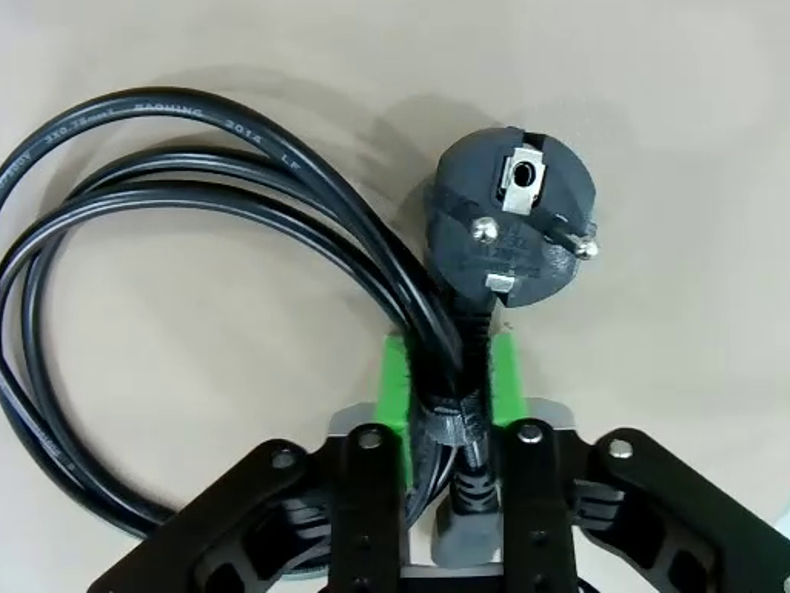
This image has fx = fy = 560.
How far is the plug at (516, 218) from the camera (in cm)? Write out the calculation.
Actual span ≈ 3.4 cm
Edge pixels: (427, 222), (593, 215)
Span in the image = sqrt((593 - 427)^2 + (222 - 215)^2) = 166 px
Distance = focal length * actual span / span in the image = 560 * 3.4 / 166 = 11.5 cm
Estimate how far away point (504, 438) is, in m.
0.105
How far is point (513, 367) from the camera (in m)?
0.126
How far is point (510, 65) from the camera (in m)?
0.134
